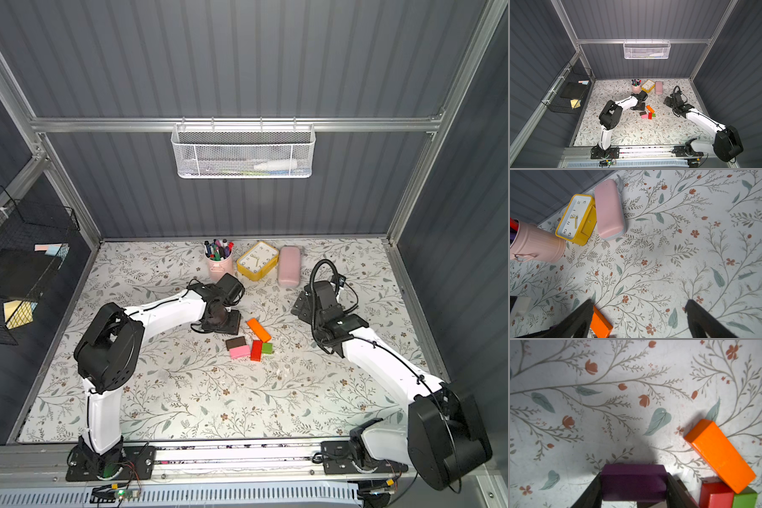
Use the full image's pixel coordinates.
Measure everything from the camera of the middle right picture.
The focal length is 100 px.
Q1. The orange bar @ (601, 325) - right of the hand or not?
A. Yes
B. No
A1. B

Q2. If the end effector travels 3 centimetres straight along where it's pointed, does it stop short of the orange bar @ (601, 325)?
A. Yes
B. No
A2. A

